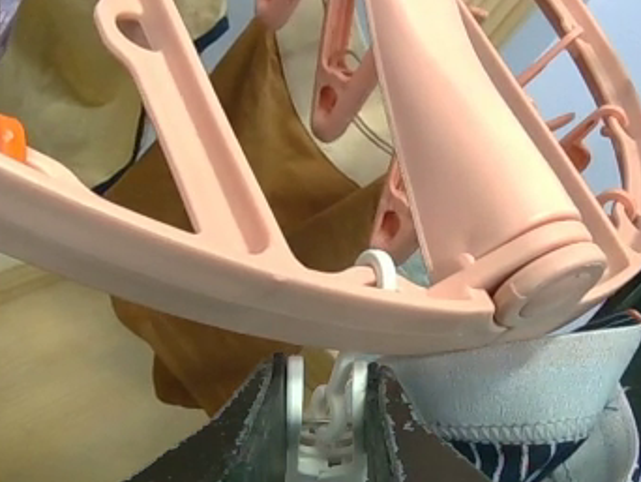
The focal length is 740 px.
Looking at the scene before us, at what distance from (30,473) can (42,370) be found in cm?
8.1

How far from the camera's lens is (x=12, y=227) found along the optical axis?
0.100 metres

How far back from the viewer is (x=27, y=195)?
9.8cm

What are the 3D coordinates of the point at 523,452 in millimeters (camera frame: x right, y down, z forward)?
(49, 51, 172)

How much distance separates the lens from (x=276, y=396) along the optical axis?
0.123 m

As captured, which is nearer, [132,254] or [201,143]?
[132,254]

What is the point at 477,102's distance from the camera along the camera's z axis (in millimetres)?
147

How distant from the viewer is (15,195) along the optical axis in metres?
0.098

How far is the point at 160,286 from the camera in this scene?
4.37 inches

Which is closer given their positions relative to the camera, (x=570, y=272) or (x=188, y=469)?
(x=188, y=469)

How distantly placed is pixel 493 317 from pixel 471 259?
1.2cm

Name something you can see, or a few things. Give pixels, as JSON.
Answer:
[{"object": "white clip", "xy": [330, 417]}, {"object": "hanger", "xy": [422, 83]}]

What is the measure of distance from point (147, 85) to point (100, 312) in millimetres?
488

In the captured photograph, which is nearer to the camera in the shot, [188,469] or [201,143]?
[188,469]

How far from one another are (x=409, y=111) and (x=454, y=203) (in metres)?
0.022

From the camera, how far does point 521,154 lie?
142 mm

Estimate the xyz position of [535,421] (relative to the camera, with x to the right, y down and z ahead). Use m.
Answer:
(0.051, 0.043, 0.170)

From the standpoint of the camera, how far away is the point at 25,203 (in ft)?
0.324
